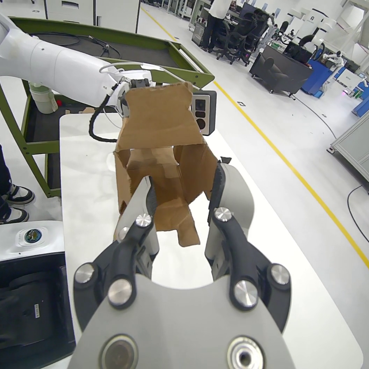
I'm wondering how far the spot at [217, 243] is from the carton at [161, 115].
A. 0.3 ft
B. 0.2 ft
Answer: A
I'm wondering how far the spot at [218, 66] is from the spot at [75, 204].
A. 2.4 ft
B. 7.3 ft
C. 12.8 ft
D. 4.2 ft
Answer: C
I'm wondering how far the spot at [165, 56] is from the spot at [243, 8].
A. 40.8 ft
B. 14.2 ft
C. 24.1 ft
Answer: B
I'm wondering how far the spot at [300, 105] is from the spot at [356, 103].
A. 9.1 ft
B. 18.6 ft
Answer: A
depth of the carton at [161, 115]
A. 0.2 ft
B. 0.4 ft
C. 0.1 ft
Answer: B
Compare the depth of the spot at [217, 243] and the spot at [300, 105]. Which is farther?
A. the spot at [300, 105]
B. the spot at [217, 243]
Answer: A
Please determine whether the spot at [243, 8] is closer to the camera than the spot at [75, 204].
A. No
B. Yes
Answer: A
